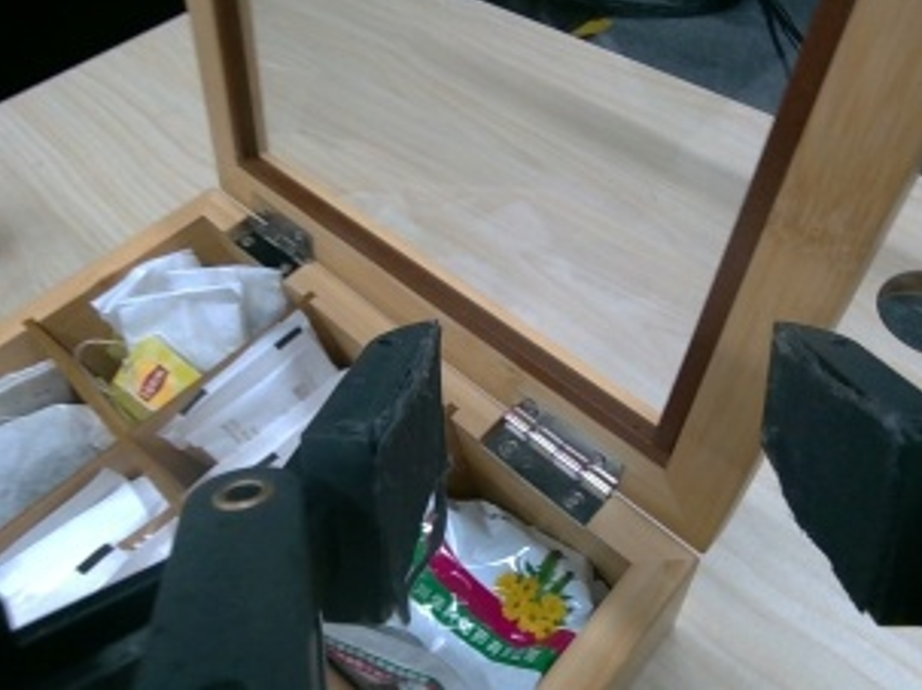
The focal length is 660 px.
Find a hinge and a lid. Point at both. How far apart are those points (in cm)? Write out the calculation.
Hinge: at (564, 466), depth ≈ 18.3 cm
Lid: at (546, 180), depth ≈ 36.5 cm
Difference in the image plane ≈ 11.9 cm
Depth difference = 36.5 − 18.3 = 18.2 cm
Total distance = √(difference in the image plane² + depth difference²) = √(11.9² + 18.2²) = 21.7 cm
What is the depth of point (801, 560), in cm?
23.5
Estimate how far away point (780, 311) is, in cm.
12.5
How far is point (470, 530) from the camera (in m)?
0.187
